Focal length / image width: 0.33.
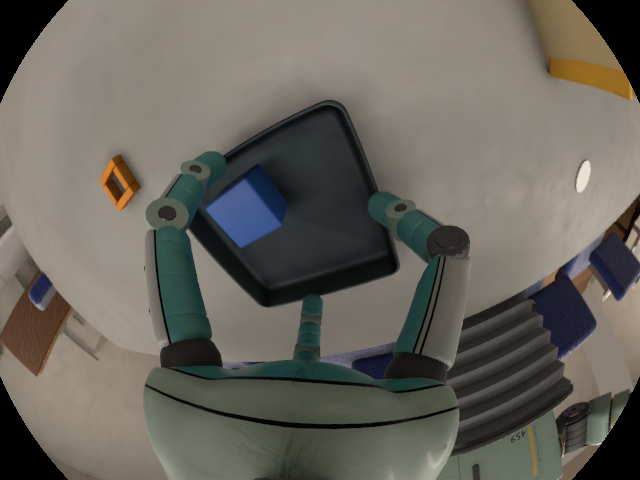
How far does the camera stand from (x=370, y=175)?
0.116m

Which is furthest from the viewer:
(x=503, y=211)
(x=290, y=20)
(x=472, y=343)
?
(x=472, y=343)

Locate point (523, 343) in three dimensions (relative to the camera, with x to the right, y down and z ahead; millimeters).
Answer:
(329, 167, 193)

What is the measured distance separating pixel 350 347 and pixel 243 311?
0.613 feet

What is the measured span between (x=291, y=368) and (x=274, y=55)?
15.2 centimetres

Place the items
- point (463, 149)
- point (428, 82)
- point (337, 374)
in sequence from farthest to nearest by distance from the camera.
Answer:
point (463, 149) > point (428, 82) > point (337, 374)

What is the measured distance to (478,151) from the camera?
0.404 feet

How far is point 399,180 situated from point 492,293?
10.09 inches

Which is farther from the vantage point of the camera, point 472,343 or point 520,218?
point 472,343

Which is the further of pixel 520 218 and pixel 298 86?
pixel 520 218

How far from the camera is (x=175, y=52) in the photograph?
3.16 inches

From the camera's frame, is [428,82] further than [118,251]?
No

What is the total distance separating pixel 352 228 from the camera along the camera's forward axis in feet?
0.552

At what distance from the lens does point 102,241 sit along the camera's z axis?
0.632 ft

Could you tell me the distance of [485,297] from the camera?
0.792 feet

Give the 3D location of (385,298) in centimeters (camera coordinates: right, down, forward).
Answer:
(7.7, 6.9, 23.2)

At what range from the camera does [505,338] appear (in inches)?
8.73

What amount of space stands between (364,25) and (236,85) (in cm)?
9.2

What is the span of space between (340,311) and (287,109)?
0.731ft

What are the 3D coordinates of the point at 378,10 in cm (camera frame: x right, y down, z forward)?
(3.6, -14.3, 7.0)

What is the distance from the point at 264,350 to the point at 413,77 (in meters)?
0.428

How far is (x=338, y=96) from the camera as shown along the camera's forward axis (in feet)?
0.363

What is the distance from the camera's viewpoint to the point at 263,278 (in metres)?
0.208
